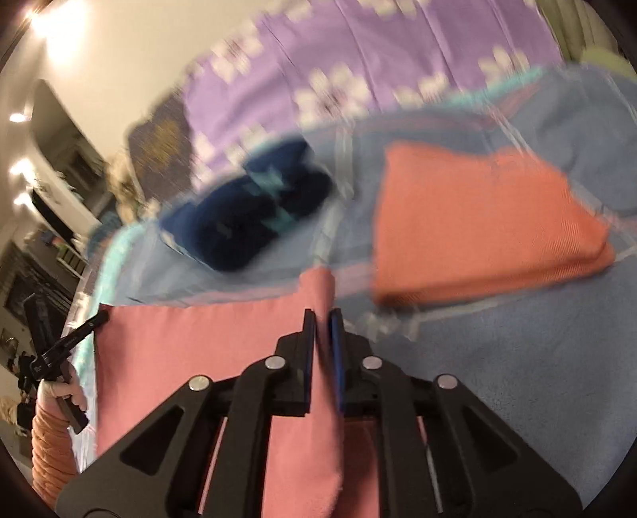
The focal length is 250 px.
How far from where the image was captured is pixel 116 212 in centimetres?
96.7

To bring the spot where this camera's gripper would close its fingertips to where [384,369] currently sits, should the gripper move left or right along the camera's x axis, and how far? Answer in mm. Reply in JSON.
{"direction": "right", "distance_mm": 21}

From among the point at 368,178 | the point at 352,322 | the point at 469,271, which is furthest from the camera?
the point at 368,178

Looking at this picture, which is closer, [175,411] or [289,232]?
[175,411]

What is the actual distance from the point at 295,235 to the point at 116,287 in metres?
0.652

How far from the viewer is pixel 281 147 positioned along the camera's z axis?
0.296 m

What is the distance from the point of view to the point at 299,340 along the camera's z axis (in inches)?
3.76

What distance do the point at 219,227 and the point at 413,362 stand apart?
22.0 cm

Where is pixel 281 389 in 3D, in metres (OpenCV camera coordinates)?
(-0.013, 0.045, 0.070)

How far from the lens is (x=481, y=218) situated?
0.151m

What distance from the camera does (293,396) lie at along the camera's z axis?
2.64 inches

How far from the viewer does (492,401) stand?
90mm

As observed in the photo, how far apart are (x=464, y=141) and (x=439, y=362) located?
1.167 ft

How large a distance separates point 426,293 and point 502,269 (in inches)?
2.06

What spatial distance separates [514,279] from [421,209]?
0.318 ft

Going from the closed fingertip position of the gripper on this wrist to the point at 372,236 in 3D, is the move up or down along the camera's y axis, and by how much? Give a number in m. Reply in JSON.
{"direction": "up", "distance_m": 0.051}

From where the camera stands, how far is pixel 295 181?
0.975 ft

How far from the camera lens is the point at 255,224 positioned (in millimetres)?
273

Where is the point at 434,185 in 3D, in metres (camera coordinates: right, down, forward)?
(0.105, -0.061, 0.201)

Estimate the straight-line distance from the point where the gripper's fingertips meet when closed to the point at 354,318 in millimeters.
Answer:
47

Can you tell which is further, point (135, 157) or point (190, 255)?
point (135, 157)

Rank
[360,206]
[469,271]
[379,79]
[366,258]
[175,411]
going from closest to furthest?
[175,411]
[469,271]
[366,258]
[360,206]
[379,79]

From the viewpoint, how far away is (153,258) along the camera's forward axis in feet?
1.811

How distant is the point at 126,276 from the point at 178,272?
36.0 cm

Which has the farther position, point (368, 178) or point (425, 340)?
point (368, 178)

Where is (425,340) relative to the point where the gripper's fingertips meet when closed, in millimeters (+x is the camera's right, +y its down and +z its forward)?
(65, 19, 5)

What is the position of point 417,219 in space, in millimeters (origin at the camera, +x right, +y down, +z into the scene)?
(77, -25, 182)
